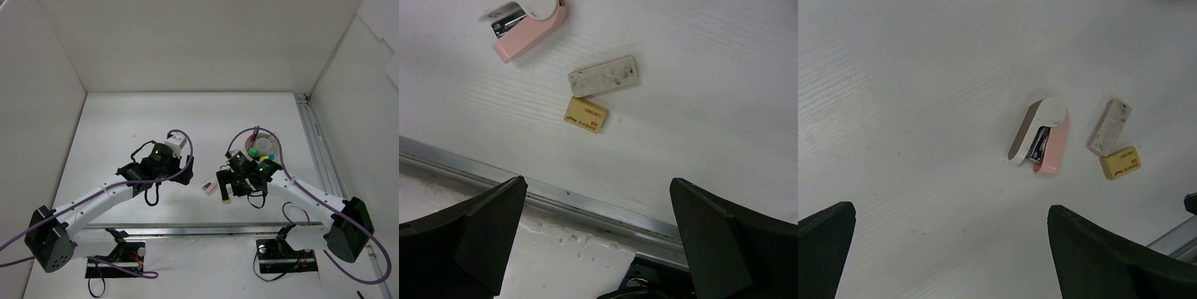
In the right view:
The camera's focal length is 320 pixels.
Input: L/R offset to the tan eraser at pixel (1120, 162) from the tips, in cm?
Output: 15.4 cm right to line up with the tan eraser at pixel (1120, 162).
Input: Looking down the gripper's axis, how far ahead of the tips is the tan eraser at pixel (1120, 162), in cm?
Output: Approx. 11.6 cm.
Input: Forward gap along the approach axis between gripper tips and the grey eraser at pixel (1109, 126), in cm?
Output: I'd say 14.1 cm.
Input: What lateral correction lines the TCP up with the grey eraser at pixel (1109, 126), in cm?
Output: 14.3 cm right, more or less.
